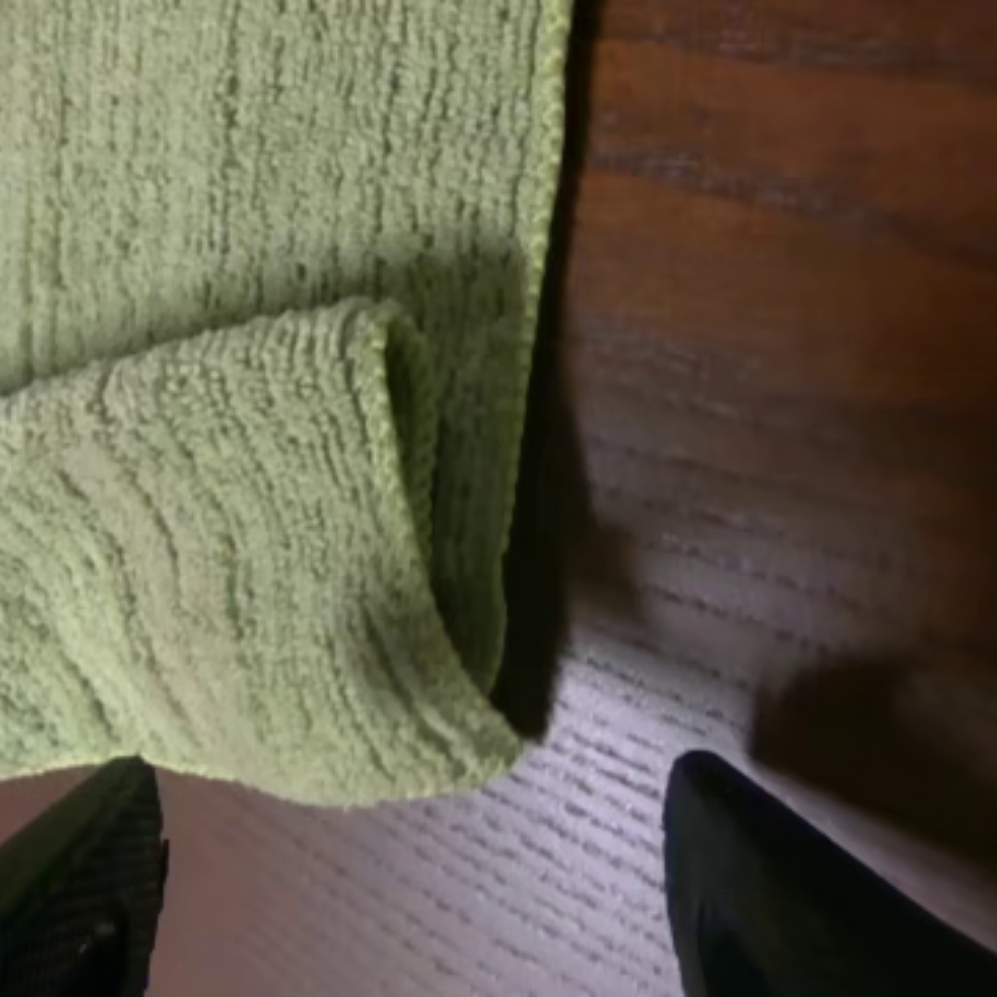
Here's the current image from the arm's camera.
Need the left-right offset of the cloth @ (87, 258) wrt the fingertips. Reply in plain English.
Just about 5.6 cm left.

To get the cloth @ (87, 258) straight ahead of the gripper, up or down in its camera view? Reply in plain English.
Shift up, then it points at the cloth @ (87, 258).

How far is the cloth @ (87, 258) beyond where the jaws currently end, along the gripper axis? Reply in plain English.
9.0 cm in the pointing direction.

